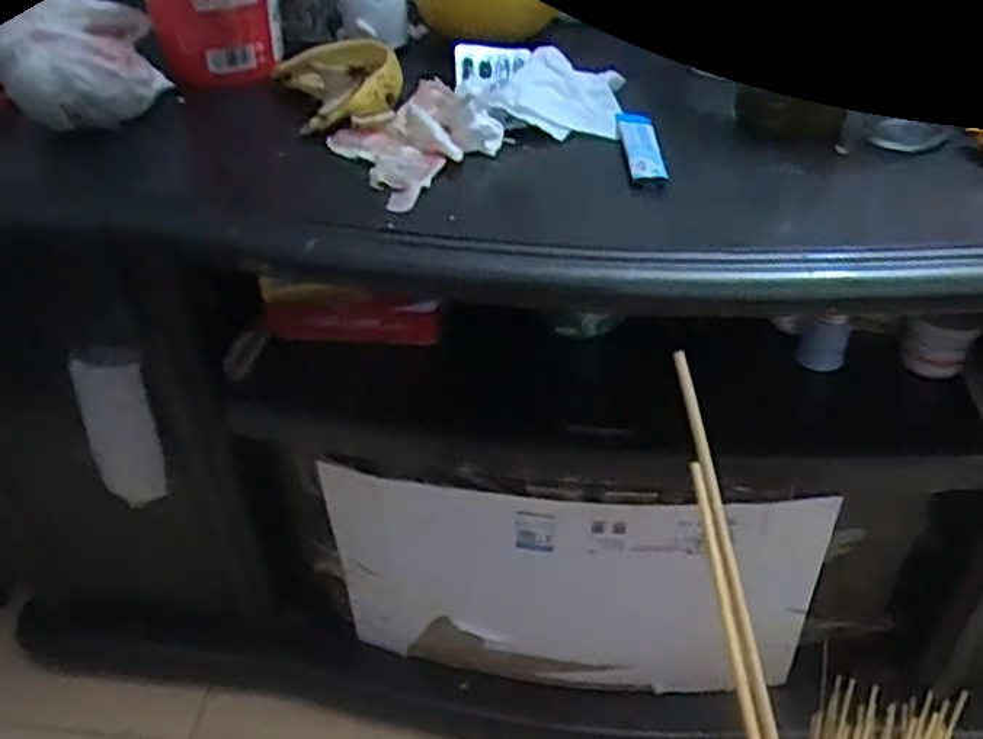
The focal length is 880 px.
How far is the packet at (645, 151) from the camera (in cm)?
57.8
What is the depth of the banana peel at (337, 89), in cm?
64.3
